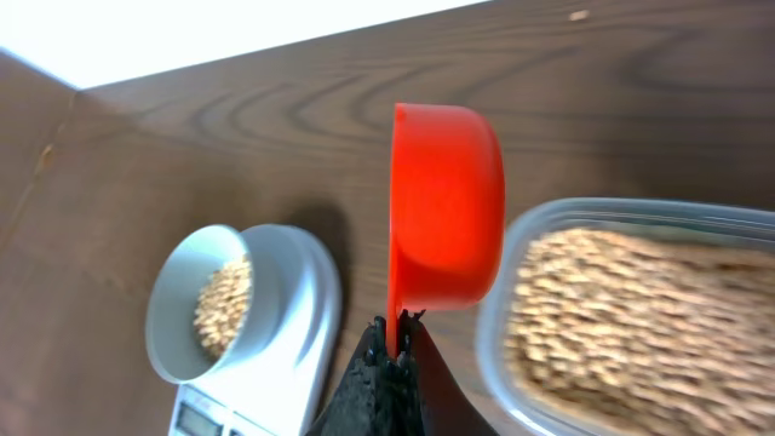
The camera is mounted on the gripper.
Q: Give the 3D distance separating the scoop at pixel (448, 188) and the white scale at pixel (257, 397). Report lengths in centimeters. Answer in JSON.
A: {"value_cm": 30.3}
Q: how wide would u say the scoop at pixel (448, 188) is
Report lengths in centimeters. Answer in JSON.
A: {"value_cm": 2.7}
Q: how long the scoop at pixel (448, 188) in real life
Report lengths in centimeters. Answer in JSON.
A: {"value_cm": 5.3}
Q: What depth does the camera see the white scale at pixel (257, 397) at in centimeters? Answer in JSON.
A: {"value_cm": 32.2}
